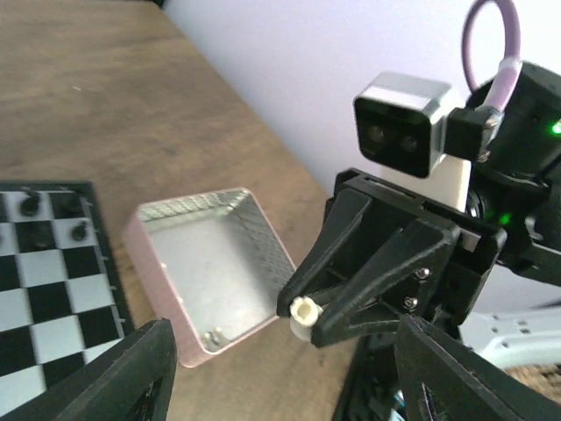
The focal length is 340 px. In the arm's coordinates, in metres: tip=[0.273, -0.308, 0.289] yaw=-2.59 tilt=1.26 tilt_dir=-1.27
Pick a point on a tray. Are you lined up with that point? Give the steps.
Tray: at (213, 263)
Where the gripper would land if it went straight down: below the image
Gap right in the image ≈ 0.092 m
Gap up in the image ≈ 0.207 m
Image right, in the arm's axes = (cos(yaw), sin(yaw)) = (cos(-2.59), sin(-2.59)) = (-0.852, -0.524)
Image up, in the arm's axes = (-sin(yaw), cos(yaw)) = (0.524, -0.852)
Move = gap right · image right + gap up · image up = 0.092 · (-0.852, -0.524) + 0.207 · (0.524, -0.852) = (0.030, -0.225) m
Goal = tip + move = (0.273, -0.308) + (0.030, -0.225) = (0.303, -0.533) m
Distance to move = √(0.030² + (-0.225)²) = 0.227 m
Lined up (within 0.02 m)? 0.227 ≥ 0.02, so no
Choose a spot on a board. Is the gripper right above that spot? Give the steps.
Board: at (65, 313)
Where the gripper would land if it went straight down: below the image
Gap right in the image ≈ -0.041 m
Gap up in the image ≈ 0.096 m
Image right, in the arm's axes = (cos(yaw), sin(yaw)) = (cos(-2.59), sin(-2.59)) = (-0.852, -0.524)
Image up, in the arm's axes = (-sin(yaw), cos(yaw)) = (0.524, -0.852)
Move = gap right · image right + gap up · image up = -0.041 · (-0.852, -0.524) + 0.096 · (0.524, -0.852) = (0.085, -0.060) m
Goal = tip + move = (0.273, -0.308) + (0.085, -0.060) = (0.358, -0.368) m
Distance to move = √(0.085² + (-0.060)²) = 0.104 m
Lined up (within 0.02 m)? 0.104 ≥ 0.02, so no
